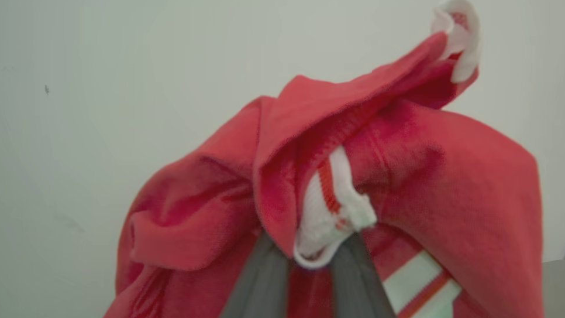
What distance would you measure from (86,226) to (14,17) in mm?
239

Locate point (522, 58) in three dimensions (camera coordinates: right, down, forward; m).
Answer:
(0.434, -0.185, 0.468)

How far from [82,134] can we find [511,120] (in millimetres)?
677

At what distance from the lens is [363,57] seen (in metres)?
0.410

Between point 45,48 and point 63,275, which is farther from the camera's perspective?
point 63,275

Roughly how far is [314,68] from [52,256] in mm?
410

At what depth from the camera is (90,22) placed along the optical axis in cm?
32.6

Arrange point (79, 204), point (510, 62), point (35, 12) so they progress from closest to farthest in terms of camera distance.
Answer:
point (35, 12)
point (79, 204)
point (510, 62)

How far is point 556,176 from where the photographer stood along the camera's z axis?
596 millimetres

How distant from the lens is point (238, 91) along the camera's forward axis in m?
0.383

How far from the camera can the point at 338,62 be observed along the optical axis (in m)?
0.404

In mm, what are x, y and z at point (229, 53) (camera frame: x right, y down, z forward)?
(-66, -132, 369)

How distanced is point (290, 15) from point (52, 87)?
28.4 centimetres

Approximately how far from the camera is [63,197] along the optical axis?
0.358 meters

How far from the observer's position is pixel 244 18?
36.3cm

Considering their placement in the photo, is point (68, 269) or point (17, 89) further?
point (68, 269)

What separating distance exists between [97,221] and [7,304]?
153mm

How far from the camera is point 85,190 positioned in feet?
1.189

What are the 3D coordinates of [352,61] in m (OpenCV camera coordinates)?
(0.101, -0.141, 0.409)

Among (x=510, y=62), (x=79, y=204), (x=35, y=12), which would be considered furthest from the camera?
(x=510, y=62)

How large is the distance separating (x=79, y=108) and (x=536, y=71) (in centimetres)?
73.1

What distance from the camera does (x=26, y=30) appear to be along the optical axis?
31.3cm
